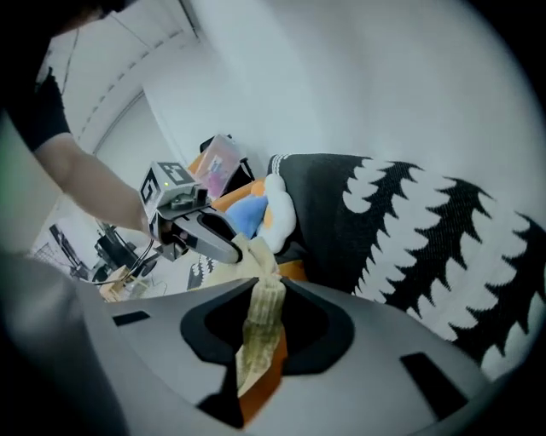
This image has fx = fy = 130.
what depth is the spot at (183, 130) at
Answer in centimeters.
131.5 centimeters

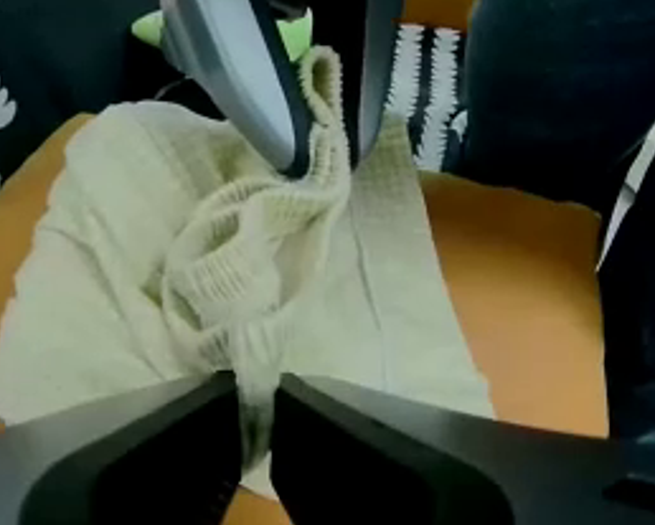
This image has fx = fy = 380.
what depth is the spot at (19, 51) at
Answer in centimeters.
30.4 centimeters

